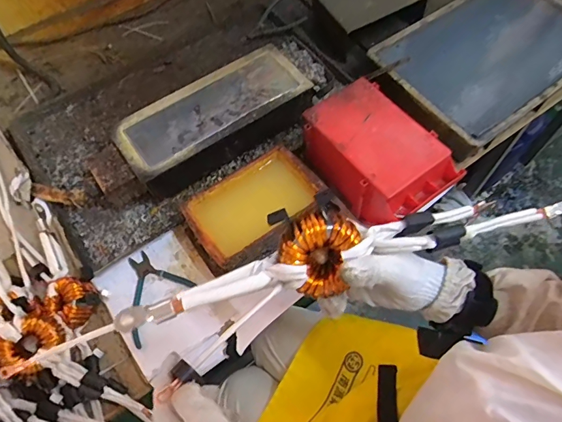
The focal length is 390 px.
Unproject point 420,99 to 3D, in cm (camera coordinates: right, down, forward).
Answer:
(26.1, -20.8, 71.1)

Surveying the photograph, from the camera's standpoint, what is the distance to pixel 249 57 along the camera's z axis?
74.2 centimetres

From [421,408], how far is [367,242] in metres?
0.153

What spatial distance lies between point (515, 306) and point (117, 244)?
1.949 ft

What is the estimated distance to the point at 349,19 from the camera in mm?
812

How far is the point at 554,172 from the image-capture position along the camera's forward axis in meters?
1.687

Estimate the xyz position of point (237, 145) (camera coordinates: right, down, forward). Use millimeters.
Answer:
(-75, -116, 693)

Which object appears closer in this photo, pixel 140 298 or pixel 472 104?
pixel 140 298

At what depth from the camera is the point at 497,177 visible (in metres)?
1.659

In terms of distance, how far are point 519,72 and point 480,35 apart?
0.486 feet

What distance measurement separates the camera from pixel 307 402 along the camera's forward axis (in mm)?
596

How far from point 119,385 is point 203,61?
0.652 metres

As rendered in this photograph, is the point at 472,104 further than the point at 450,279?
Yes

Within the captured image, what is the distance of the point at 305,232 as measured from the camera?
0.334 meters

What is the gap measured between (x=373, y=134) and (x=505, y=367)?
1.376 ft

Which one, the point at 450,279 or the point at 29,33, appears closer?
the point at 450,279

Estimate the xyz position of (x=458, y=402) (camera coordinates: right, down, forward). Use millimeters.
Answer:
(133, 143, 283)

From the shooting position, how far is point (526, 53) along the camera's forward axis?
0.958 m

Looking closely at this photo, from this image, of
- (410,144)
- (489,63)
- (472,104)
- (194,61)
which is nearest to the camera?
(410,144)

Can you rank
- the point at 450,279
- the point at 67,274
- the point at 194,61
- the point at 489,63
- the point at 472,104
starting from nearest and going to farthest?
the point at 450,279 < the point at 67,274 < the point at 194,61 < the point at 489,63 < the point at 472,104

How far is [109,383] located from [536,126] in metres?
1.493

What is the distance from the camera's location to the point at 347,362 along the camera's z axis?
0.592m

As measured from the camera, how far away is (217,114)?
0.689 meters
